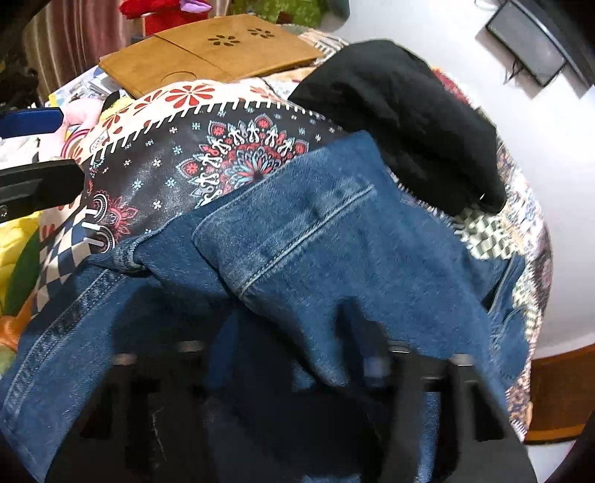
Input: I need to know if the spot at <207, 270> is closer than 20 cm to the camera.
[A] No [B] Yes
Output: [B] Yes
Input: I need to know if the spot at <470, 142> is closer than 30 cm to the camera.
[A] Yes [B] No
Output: [A] Yes
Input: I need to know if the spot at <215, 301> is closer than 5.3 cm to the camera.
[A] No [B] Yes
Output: [A] No
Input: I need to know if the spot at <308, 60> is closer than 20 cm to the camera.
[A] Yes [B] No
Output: [B] No
